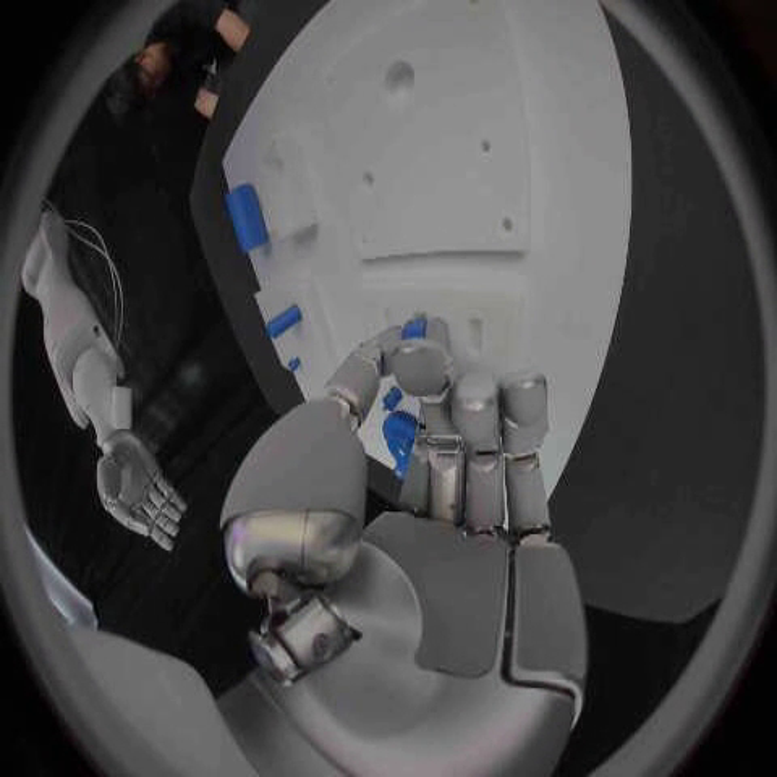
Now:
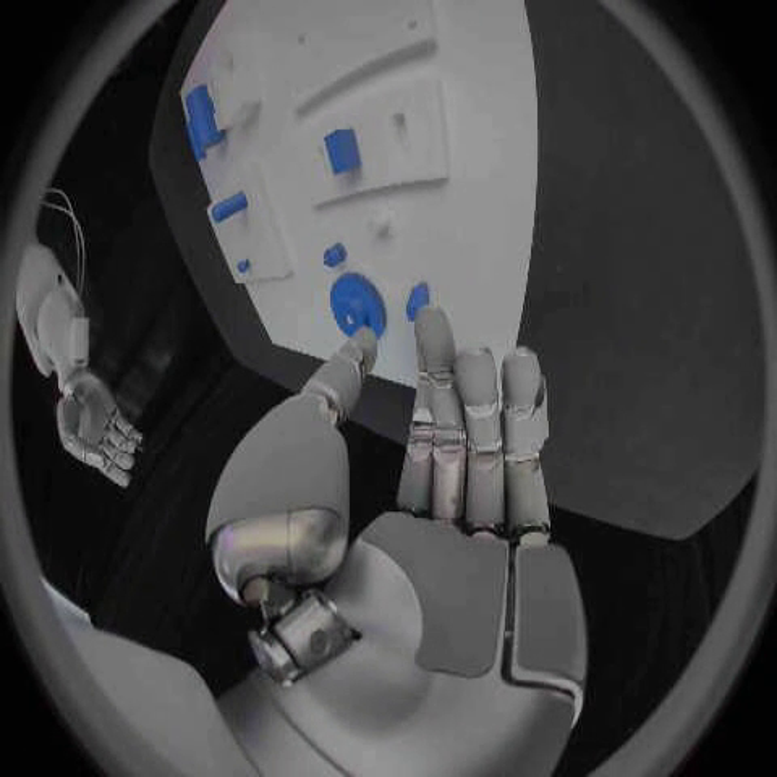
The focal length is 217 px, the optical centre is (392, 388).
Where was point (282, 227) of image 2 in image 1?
[337, 348]
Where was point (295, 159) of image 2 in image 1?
[356, 298]
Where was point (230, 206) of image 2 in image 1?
[285, 321]
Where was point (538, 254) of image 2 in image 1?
[578, 443]
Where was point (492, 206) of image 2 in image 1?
[548, 411]
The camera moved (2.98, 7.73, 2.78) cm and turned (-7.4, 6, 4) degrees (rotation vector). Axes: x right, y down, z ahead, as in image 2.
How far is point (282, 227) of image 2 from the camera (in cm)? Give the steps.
Same point in image 1: (337, 348)
Lens distortion: too large to triangulate
Depth by eye ≈ 18.8 cm
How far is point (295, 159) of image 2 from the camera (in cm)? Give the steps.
Same point in image 1: (356, 298)
Lens distortion: too large to triangulate
Depth by eye ≈ 13.6 cm
